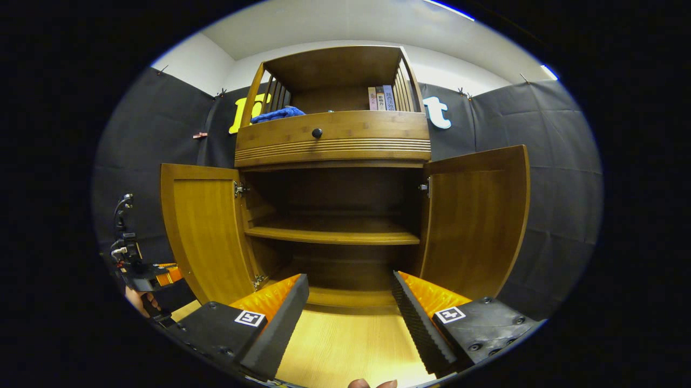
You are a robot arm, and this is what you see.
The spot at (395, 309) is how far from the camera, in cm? 51 cm
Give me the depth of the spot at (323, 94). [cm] 76 cm
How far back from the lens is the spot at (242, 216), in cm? 47 cm
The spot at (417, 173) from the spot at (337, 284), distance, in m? 0.56 m
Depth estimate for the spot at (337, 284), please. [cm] 63 cm
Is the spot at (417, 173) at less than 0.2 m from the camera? nope
